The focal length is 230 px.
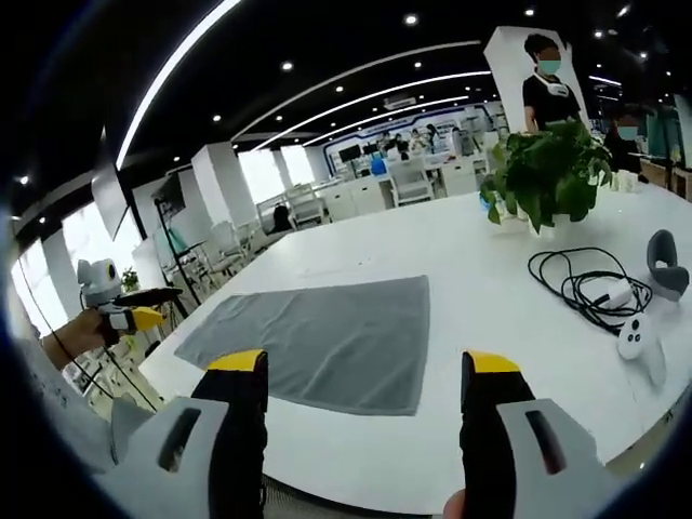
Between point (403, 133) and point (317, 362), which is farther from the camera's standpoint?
point (403, 133)

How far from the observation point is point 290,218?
9.808 feet

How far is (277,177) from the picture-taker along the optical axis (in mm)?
5797

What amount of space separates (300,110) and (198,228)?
362.0cm

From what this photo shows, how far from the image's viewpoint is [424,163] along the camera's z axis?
266.3 cm

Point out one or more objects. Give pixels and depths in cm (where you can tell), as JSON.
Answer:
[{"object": "black cable", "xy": [583, 287]}, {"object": "potted plant", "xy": [547, 173], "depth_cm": 33.2}, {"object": "grey towel", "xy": [325, 336], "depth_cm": 43.3}]

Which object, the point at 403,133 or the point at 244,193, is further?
the point at 403,133

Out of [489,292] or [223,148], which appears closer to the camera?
[489,292]

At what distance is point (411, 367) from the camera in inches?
12.13

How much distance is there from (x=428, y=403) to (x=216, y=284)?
3.690 meters

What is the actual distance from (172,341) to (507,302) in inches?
38.79

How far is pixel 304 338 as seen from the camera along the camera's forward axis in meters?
0.444

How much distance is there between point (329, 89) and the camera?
12.664ft

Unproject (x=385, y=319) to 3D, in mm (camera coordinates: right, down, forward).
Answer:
(53, 129, 430)

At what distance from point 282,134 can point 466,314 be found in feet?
20.755

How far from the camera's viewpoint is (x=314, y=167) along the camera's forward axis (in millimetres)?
6021

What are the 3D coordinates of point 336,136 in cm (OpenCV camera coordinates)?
(-61.2, -335.4, 603.2)

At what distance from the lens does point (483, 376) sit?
75 millimetres
